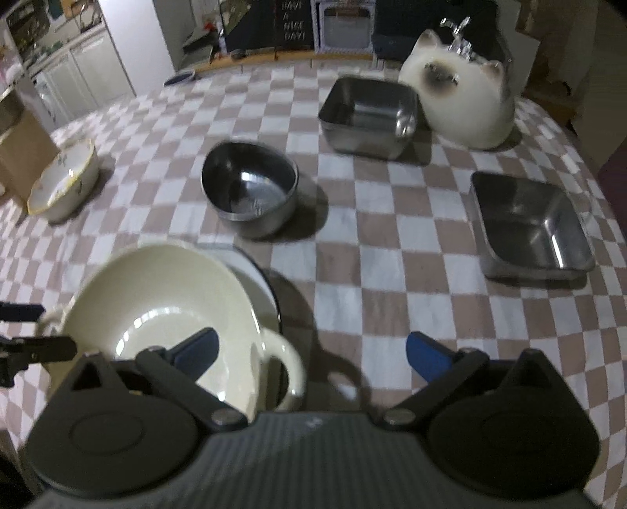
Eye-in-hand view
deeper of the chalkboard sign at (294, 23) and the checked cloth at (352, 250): The chalkboard sign.
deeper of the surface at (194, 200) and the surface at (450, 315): The surface at (194, 200).
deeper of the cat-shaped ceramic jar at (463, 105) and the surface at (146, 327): The cat-shaped ceramic jar at (463, 105).
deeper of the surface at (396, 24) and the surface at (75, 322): The surface at (396, 24).
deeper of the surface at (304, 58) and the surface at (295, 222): The surface at (304, 58).
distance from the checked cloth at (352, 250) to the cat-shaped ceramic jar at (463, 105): 22.5 centimeters.
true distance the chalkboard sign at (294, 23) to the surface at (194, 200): 183.0 centimeters.
